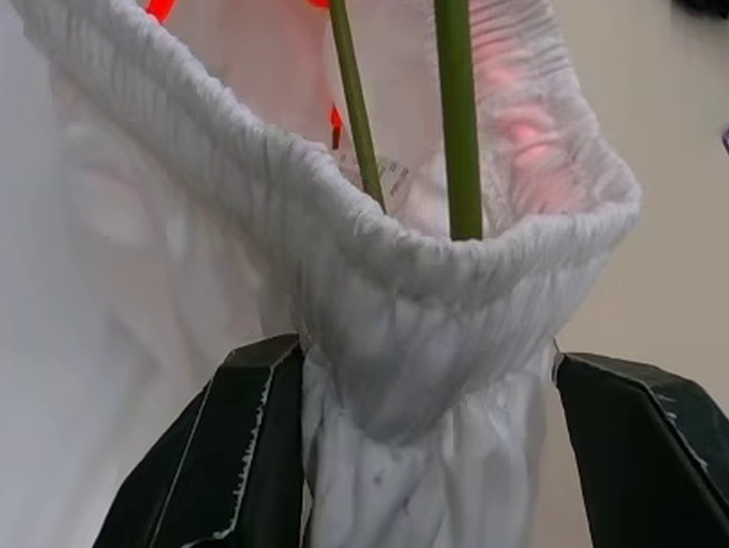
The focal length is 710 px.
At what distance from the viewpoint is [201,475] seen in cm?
6.4

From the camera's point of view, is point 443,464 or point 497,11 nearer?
point 443,464

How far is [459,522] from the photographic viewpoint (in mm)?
84

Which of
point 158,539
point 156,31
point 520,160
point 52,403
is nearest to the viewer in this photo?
point 158,539

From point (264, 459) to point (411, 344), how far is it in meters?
0.019

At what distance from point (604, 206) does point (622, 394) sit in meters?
0.032

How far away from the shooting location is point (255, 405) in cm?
6.9

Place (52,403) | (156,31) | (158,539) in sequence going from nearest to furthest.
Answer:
(158,539), (156,31), (52,403)

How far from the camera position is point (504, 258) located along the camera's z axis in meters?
0.071

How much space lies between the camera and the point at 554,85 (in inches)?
4.71

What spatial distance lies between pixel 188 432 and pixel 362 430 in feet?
0.072

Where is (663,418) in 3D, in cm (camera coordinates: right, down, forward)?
(3.0, 1.4, 7.0)

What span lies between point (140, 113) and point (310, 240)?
1.14 inches

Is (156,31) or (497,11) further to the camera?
(497,11)

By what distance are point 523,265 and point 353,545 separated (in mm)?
37

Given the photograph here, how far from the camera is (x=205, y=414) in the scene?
0.070 metres

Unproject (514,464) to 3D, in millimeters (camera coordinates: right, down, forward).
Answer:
(18, 23, 85)

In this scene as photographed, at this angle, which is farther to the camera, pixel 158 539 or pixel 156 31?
pixel 156 31

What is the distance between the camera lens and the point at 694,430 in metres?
0.068

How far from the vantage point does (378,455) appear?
0.274 feet

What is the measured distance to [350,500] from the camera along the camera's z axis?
0.265ft

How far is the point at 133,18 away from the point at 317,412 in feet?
0.159

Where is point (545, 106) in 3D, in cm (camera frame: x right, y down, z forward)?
(3.0, -2.8, 11.8)
